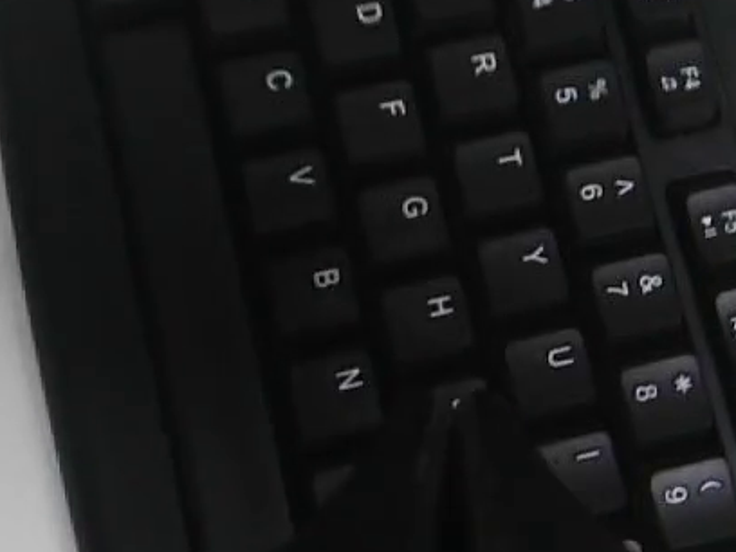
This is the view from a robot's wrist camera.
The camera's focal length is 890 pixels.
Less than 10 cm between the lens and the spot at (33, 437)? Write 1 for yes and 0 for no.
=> 0
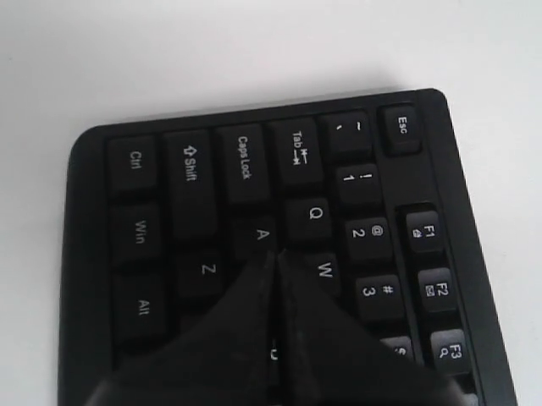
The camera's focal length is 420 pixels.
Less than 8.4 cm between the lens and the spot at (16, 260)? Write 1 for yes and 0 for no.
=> 0
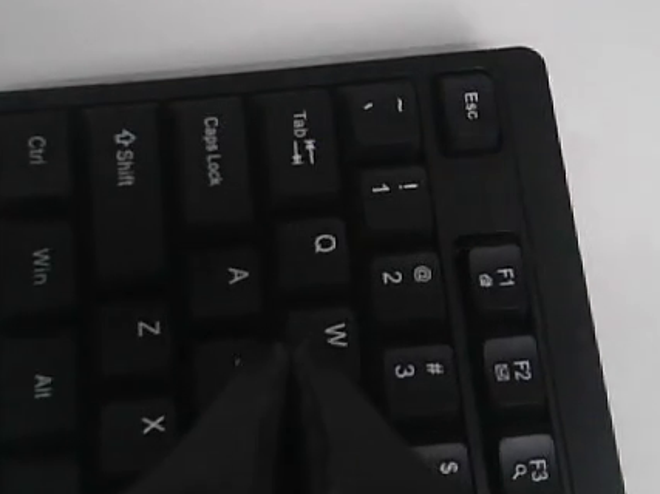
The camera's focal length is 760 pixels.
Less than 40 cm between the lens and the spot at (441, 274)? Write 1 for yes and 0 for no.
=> 1
